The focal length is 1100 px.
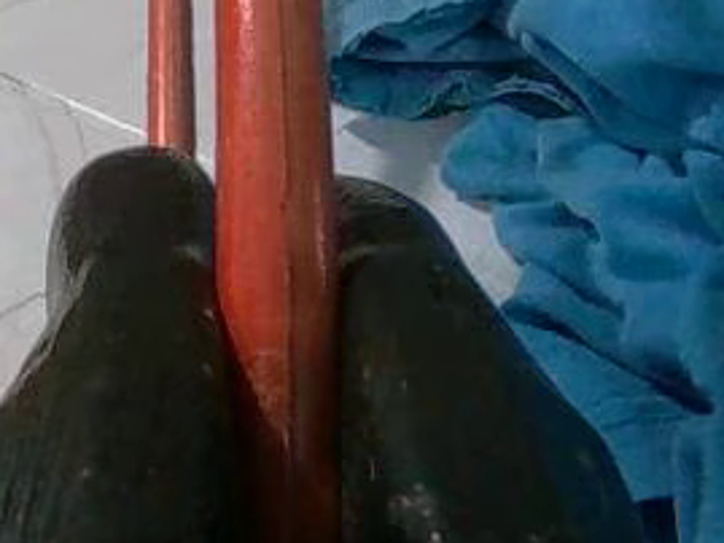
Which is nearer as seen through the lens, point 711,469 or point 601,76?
point 711,469

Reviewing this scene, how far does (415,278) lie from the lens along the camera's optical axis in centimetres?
7.3

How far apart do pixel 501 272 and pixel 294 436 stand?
15.5cm

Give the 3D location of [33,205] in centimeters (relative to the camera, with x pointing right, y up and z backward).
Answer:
(-7.0, 1.4, -22.9)

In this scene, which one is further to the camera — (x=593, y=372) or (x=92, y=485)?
(x=593, y=372)

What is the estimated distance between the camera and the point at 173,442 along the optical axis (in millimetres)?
60

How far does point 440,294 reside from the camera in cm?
7.2

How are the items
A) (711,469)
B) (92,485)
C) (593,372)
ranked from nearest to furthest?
1. (92,485)
2. (711,469)
3. (593,372)

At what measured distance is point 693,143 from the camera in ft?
0.610

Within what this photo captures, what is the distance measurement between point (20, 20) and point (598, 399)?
198mm

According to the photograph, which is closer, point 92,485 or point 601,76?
point 92,485

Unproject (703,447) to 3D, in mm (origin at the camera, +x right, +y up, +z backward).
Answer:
(44, -23, -158)

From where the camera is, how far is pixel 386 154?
0.829 ft

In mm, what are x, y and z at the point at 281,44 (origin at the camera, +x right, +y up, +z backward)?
(-5, 15, -74)

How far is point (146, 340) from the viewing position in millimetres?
65

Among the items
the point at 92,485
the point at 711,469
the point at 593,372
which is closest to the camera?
the point at 92,485

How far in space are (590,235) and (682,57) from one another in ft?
0.116

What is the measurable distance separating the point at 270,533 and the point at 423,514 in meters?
0.012

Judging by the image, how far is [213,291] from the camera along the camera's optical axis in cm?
7.2

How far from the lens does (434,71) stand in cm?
24.6

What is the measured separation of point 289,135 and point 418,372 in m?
0.018

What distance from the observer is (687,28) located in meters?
0.181

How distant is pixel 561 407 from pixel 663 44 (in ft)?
0.418
